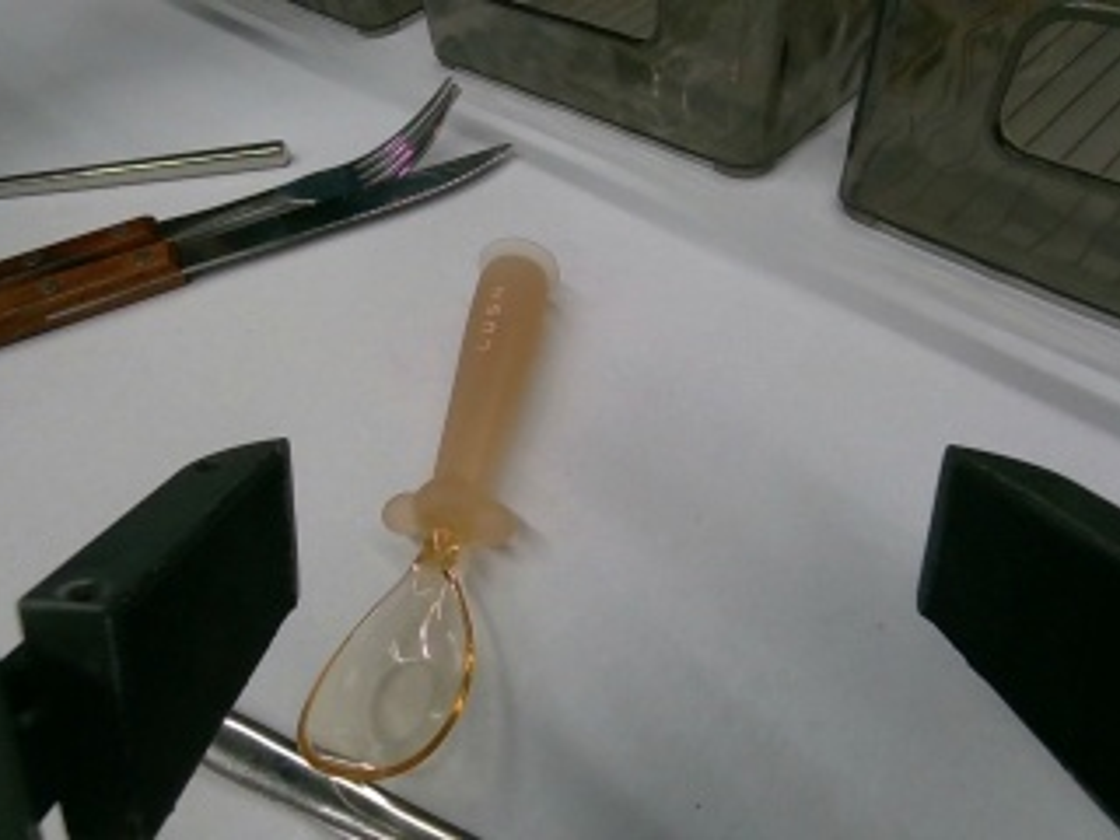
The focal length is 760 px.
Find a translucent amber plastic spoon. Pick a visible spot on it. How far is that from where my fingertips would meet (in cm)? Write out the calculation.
Where the fingertips would meet: pixel (591, 464), depth ~ 11.2 cm
Translucent amber plastic spoon: pixel (386, 705), depth ~ 13.7 cm
Ahead = object depth - fingertip depth = 13.7 - 11.2 = 2.5 cm
Right of the fingertips ~ -3.5 cm
Down from the fingertips ~ 4.5 cm
Total distance = sqrt(ahead**2 + right**2 + down**2) = sqrt(2.5**2 + (-3.5)**2 + 4.5**2) = 6.2 cm
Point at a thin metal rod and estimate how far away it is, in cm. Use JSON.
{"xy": [260, 155], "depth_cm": 26.5}
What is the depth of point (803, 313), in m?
0.186
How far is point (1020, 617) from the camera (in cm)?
7.8
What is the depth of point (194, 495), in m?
0.076
